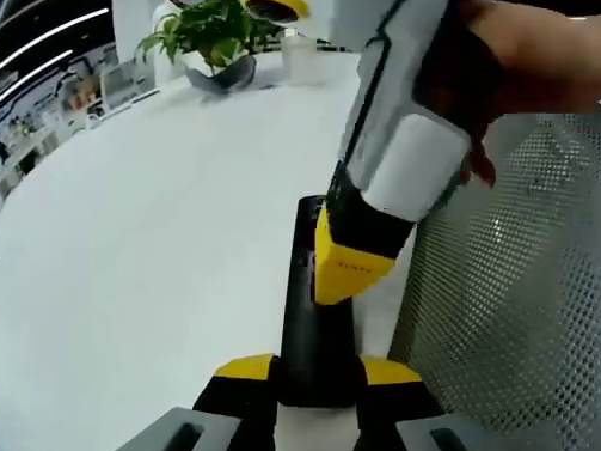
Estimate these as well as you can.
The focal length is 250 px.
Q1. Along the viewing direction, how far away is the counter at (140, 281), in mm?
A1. 169 mm

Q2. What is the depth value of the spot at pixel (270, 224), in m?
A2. 0.204 m

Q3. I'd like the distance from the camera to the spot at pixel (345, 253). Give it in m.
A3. 0.086 m

